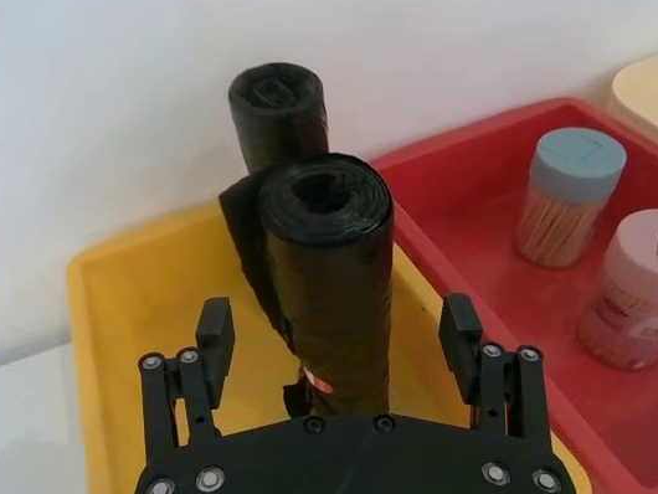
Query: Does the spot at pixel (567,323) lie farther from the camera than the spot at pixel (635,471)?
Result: Yes
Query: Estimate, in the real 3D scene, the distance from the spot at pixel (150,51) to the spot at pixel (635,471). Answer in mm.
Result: 334
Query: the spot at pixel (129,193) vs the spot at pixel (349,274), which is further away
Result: spot at pixel (129,193)
